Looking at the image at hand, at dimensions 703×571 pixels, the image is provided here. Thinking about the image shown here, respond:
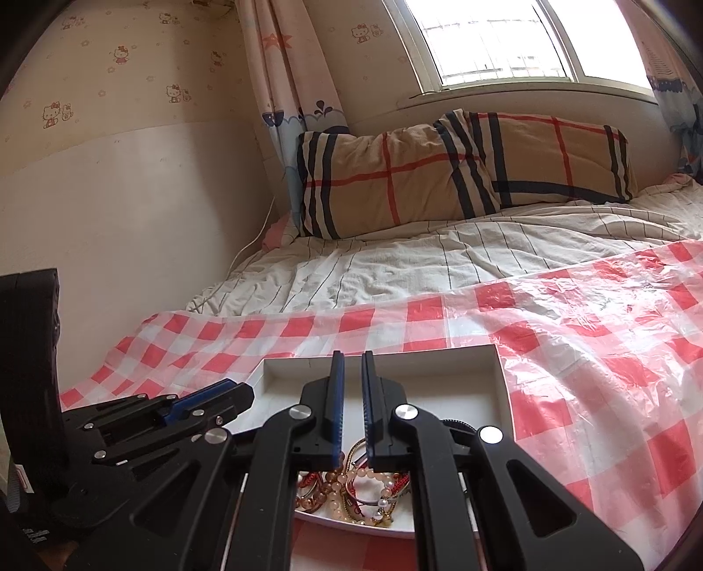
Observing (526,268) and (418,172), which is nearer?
(526,268)

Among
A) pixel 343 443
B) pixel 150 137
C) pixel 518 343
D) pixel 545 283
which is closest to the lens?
pixel 343 443

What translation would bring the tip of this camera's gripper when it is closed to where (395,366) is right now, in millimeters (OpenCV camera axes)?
(45, 41, 156)

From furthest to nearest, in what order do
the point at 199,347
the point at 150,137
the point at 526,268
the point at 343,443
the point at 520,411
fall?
the point at 150,137 → the point at 199,347 → the point at 526,268 → the point at 343,443 → the point at 520,411

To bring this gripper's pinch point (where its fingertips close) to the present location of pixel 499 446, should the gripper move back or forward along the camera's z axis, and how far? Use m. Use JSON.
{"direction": "back", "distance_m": 0.071}

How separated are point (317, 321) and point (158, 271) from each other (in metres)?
0.581

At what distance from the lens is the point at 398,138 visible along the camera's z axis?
2.455ft

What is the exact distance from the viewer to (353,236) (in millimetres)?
850

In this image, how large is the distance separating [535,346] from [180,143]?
1134 millimetres

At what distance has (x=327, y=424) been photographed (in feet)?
0.253

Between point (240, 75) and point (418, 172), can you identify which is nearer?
point (418, 172)

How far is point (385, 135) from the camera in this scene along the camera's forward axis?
0.775 m

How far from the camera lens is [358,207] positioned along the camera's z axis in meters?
0.796

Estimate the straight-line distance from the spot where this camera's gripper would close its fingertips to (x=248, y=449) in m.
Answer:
0.070

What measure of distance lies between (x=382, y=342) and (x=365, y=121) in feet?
2.874

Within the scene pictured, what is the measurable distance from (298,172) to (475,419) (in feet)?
2.972

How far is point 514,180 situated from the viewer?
63.3cm

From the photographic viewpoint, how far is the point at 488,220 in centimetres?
60.7

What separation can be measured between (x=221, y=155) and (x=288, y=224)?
1.437 feet

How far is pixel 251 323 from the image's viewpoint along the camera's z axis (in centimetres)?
53.6

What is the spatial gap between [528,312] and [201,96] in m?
1.307

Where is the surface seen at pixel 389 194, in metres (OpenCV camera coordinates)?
(0.108, -0.293, 0.749)

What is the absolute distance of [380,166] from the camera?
0.749 meters

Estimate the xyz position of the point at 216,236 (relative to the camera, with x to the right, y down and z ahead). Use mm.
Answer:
(-504, -213, 893)

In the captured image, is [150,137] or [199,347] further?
[150,137]

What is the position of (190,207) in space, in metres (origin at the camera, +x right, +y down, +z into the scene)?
(-0.568, -0.302, 0.784)

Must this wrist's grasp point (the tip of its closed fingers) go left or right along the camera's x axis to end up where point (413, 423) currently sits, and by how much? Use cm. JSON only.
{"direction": "right", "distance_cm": 1.7}
